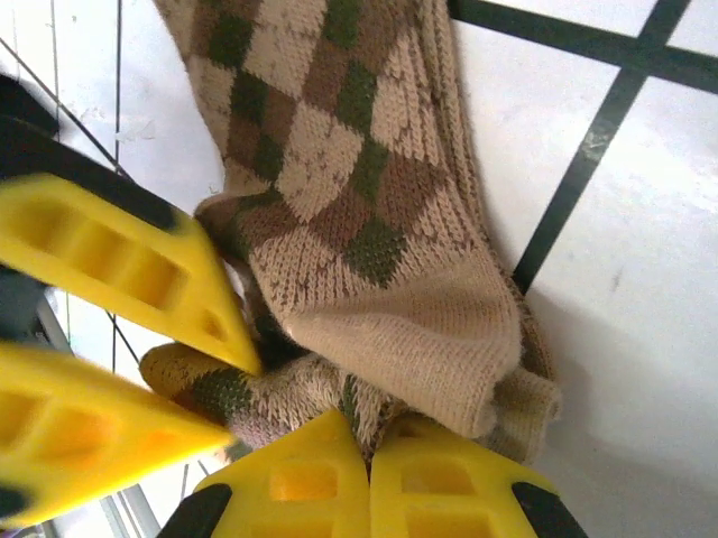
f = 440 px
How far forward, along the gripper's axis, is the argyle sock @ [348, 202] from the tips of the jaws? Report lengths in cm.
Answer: 2 cm
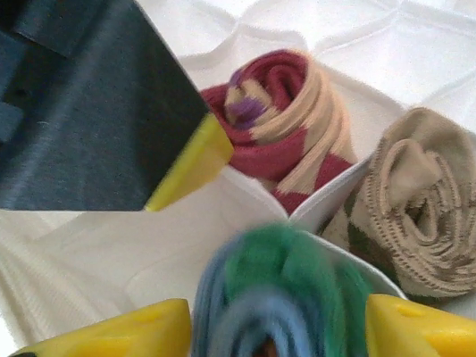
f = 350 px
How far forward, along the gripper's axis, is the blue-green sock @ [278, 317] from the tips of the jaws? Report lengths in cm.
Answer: 1 cm
